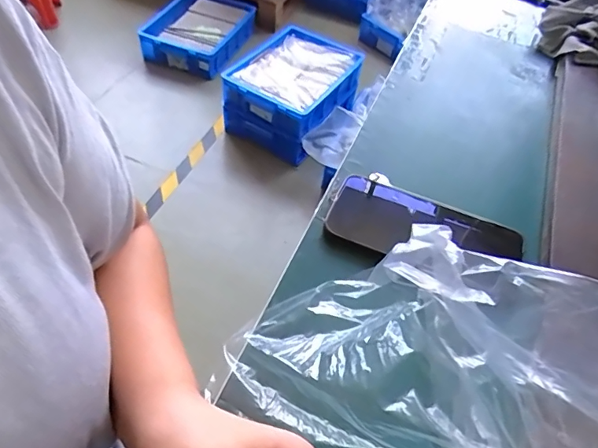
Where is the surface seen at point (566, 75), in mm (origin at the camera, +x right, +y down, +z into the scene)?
(322, -179, 574)

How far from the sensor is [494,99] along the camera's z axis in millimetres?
548

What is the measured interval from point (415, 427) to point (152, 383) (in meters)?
0.143

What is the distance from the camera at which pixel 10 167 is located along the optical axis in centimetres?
21.2

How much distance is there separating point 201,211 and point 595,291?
1.303 meters

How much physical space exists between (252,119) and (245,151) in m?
0.128

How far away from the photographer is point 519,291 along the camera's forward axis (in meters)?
0.240

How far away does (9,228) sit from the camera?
208mm

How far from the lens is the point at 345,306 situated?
33.3cm

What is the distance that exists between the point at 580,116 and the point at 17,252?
52.3 centimetres

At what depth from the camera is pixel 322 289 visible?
342mm

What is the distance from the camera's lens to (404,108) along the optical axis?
530 mm

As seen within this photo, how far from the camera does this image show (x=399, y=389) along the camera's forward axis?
0.854 ft

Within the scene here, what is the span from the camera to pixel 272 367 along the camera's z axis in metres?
0.303

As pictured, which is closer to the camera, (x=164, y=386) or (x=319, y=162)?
(x=164, y=386)

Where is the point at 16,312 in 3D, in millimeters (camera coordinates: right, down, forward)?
(-121, 38, 204)

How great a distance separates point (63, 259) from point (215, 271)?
3.375 ft

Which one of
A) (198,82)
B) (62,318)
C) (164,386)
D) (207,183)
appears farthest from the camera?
(198,82)

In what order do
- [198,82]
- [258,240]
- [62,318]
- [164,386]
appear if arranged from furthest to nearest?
1. [198,82]
2. [258,240]
3. [164,386]
4. [62,318]

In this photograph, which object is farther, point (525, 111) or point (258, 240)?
point (258, 240)

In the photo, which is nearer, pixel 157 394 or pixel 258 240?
pixel 157 394

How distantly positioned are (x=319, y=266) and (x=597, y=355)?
0.631ft

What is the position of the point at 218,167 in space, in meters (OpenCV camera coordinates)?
(-0.265, -0.187, 1.565)
